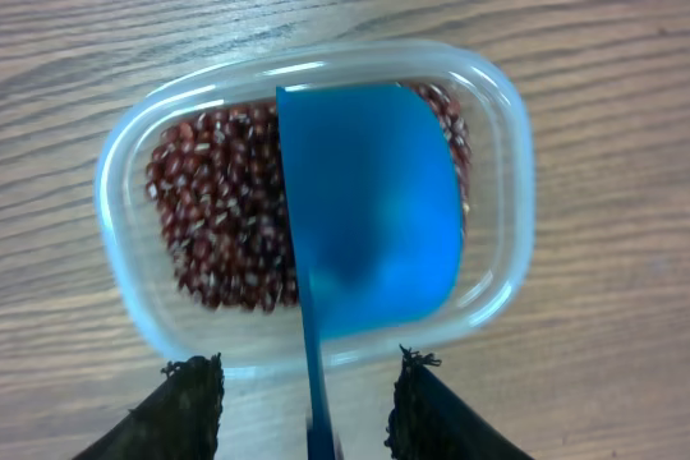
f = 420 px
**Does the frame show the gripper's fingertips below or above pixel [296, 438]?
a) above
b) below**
a

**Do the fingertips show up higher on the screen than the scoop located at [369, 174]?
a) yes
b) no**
b

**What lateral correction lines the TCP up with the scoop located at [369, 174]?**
17 mm right.

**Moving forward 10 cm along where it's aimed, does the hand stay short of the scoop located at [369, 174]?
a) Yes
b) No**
b

